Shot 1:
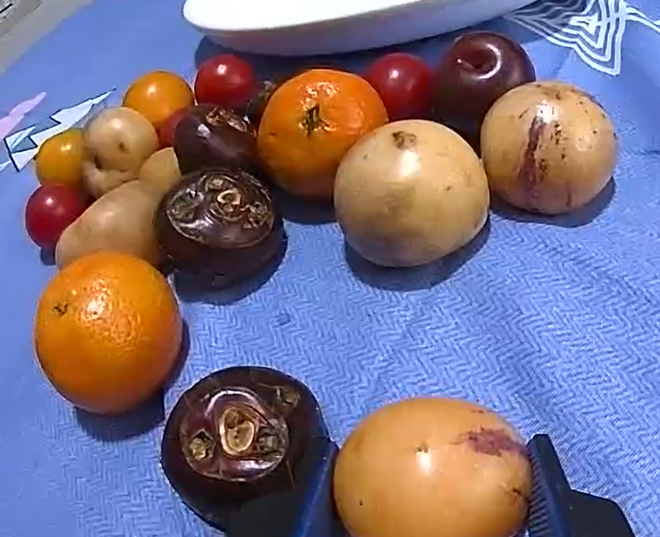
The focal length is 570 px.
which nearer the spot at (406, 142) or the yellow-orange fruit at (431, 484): yellow-orange fruit at (431, 484)
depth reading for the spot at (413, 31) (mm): 243
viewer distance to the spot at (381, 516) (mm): 99
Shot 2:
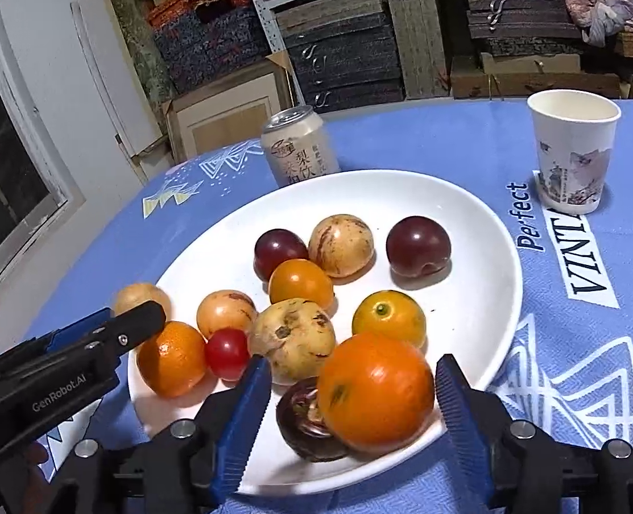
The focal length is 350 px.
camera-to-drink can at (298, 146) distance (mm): 304
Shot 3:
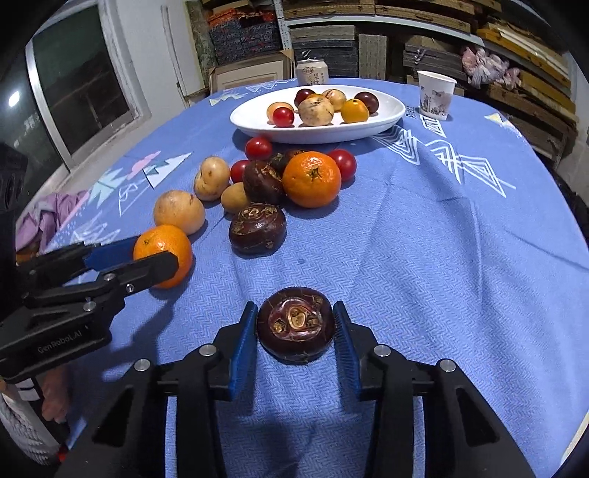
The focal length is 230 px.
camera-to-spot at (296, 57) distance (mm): 1027
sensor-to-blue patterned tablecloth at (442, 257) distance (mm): 136
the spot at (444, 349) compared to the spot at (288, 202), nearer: spot at (444, 349)
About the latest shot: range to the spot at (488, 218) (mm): 147
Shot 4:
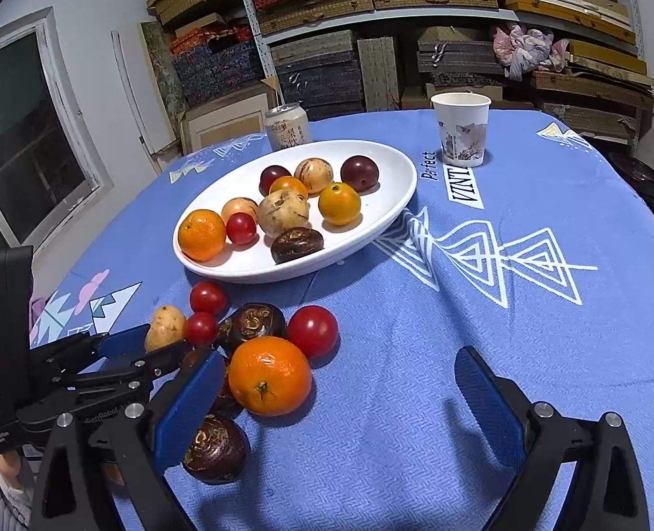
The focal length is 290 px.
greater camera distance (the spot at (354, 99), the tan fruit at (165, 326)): spot at (354, 99)
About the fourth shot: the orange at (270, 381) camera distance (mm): 132
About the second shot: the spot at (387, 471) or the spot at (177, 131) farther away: spot at (177, 131)
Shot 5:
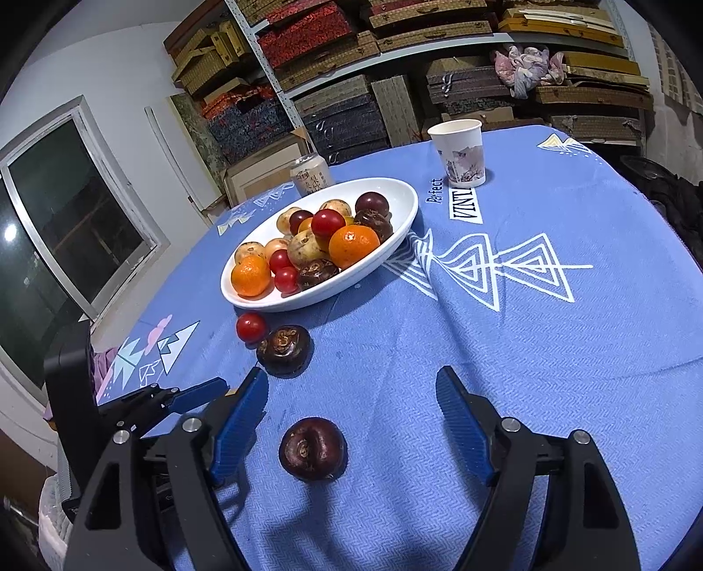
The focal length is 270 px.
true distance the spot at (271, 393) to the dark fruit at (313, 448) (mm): 81
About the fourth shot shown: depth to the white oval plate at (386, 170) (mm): 300
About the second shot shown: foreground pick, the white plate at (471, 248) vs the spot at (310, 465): spot at (310, 465)
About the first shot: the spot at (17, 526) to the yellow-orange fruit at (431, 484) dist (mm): 138
